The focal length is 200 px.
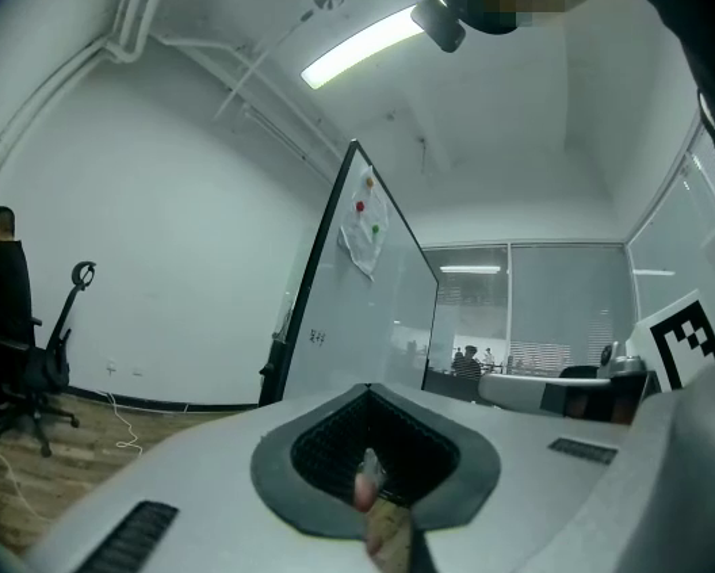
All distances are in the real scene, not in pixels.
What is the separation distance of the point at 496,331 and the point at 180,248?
2.984m

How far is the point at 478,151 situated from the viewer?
2080 millimetres

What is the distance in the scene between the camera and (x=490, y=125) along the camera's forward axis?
1.713m

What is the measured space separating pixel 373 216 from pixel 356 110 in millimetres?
2388

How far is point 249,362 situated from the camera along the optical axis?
2019 millimetres

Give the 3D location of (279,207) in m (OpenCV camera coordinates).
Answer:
(-0.962, -0.962, 2.349)

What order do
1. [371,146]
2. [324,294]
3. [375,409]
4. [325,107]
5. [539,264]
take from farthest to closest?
[371,146] → [325,107] → [539,264] → [324,294] → [375,409]

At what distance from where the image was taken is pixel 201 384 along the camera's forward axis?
159.3 cm

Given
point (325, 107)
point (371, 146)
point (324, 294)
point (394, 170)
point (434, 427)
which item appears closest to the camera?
point (434, 427)

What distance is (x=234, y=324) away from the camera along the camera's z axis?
1926 millimetres

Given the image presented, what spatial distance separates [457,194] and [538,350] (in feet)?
6.637

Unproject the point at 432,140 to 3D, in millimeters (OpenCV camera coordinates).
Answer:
(904, -1811, 2095)

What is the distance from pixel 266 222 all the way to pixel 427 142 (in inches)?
88.27

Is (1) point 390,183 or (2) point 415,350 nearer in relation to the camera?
(2) point 415,350

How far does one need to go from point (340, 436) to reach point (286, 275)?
2.520 metres

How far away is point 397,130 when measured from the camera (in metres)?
2.173

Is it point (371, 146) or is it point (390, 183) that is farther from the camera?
point (390, 183)

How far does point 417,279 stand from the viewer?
1021mm

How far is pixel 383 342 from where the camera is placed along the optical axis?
0.715 meters

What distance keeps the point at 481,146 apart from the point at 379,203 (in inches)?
98.67

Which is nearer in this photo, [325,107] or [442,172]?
[325,107]

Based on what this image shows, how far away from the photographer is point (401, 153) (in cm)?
247.7

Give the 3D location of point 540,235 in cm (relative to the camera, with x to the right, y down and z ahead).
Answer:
(189.4, -53.9, 162.6)
